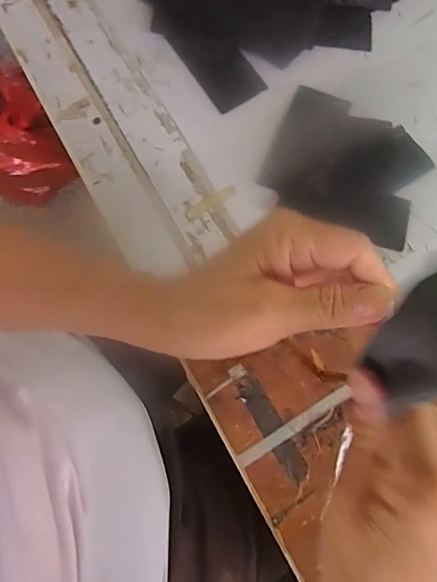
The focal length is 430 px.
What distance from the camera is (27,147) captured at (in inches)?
38.67

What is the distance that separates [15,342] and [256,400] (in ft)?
0.604

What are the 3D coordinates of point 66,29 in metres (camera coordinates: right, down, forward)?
(-0.154, -0.266, 0.425)

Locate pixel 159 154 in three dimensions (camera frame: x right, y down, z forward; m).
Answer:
(-0.054, -0.130, 0.401)

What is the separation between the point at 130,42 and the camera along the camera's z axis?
418 mm

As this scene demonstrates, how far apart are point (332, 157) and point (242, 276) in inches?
9.89

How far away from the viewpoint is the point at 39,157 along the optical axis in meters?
1.011

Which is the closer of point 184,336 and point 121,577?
point 184,336

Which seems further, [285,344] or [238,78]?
[238,78]

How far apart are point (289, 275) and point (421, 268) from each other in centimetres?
23.9

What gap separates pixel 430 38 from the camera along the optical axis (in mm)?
400

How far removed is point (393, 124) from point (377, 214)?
3.91 inches

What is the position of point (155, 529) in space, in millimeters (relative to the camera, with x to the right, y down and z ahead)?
(-44, 175, 363)

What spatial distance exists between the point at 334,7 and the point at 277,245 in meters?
0.342

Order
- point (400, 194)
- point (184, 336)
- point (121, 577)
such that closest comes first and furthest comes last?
point (184, 336) < point (121, 577) < point (400, 194)

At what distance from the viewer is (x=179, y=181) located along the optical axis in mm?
398

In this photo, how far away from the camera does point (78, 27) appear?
0.425 m

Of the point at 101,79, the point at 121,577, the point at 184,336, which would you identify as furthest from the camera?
the point at 101,79

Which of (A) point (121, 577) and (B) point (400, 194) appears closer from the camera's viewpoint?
(A) point (121, 577)

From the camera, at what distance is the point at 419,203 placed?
36.7 cm

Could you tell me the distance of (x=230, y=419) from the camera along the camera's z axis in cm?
35.7

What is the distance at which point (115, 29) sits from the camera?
0.421m

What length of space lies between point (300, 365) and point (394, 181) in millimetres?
185
